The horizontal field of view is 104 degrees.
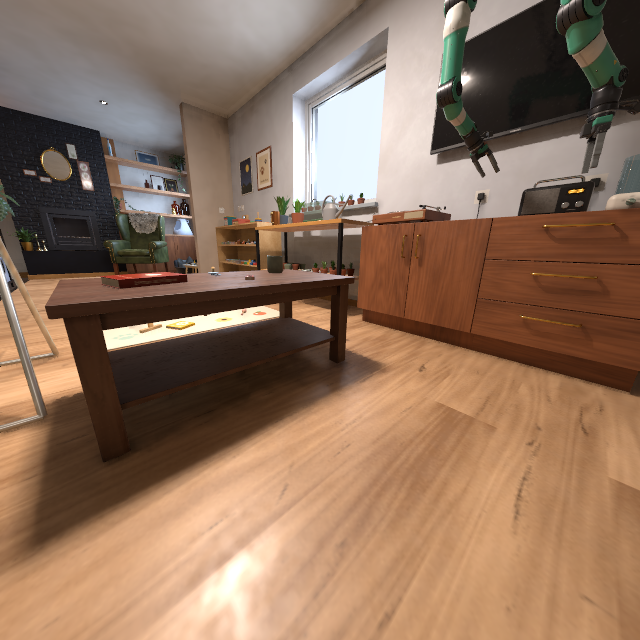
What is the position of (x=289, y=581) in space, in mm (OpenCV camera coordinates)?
(-53, 451, 425)

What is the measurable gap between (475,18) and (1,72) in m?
4.85

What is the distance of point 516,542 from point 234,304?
90.1cm

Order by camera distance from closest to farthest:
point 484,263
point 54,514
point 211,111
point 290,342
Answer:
point 54,514 < point 290,342 < point 484,263 < point 211,111

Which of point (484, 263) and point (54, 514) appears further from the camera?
point (484, 263)

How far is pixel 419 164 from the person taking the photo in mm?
1835

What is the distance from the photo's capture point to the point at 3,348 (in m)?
1.34

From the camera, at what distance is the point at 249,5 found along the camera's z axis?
1.97m

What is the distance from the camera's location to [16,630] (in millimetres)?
365

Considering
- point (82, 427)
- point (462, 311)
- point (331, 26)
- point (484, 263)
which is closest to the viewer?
point (82, 427)

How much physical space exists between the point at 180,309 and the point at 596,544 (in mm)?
1089

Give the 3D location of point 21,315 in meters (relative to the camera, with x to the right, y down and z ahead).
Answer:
(-2.388, -0.036, 1.970)

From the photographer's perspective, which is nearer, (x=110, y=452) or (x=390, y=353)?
(x=110, y=452)

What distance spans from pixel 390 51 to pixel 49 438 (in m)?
2.93

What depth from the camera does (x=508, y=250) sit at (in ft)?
3.88

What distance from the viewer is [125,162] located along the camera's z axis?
14.848 ft

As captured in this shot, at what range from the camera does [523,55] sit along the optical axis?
51.13 inches

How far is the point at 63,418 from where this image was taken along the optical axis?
0.81m

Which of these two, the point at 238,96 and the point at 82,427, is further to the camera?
the point at 238,96

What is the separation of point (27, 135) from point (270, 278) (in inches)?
219.66

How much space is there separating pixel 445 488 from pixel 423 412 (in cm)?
29.9

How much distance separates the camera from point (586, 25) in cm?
71.1

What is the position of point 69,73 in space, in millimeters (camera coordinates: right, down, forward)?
(-2844, -2798, 2796)
